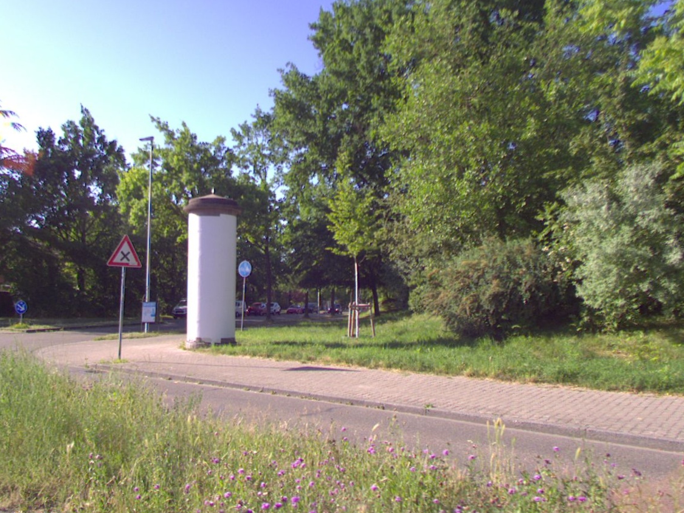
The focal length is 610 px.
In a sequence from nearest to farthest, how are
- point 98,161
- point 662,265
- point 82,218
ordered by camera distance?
point 662,265 → point 82,218 → point 98,161

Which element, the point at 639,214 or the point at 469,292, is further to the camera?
the point at 469,292

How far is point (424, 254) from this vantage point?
21.9m

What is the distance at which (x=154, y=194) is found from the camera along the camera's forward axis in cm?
2806

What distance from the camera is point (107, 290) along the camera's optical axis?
47.7 m

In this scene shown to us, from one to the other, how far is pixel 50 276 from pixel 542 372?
3676 centimetres

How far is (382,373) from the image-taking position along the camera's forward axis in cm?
1217

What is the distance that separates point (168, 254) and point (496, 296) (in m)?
40.3

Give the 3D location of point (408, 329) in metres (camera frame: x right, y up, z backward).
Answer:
(2.06, -2.24, -19.66)

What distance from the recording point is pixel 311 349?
581 inches

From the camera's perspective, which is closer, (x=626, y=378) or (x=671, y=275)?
(x=626, y=378)

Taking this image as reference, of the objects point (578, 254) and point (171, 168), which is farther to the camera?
point (171, 168)

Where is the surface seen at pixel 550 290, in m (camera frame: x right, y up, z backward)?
(4.65, -0.76, -14.59)

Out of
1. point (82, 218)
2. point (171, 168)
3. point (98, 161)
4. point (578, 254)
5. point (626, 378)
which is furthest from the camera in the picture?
point (98, 161)

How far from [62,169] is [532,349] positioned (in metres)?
37.6

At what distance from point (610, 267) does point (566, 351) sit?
1.80 metres

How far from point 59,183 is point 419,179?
30512mm

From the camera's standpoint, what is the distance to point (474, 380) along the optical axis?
11348 mm

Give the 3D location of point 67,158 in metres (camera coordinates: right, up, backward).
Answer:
(-21.87, 7.65, -46.20)

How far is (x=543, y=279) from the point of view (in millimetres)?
15019

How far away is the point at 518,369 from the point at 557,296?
3.94 metres

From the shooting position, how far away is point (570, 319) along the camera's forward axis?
50.9 ft

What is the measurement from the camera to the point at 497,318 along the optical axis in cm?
1479
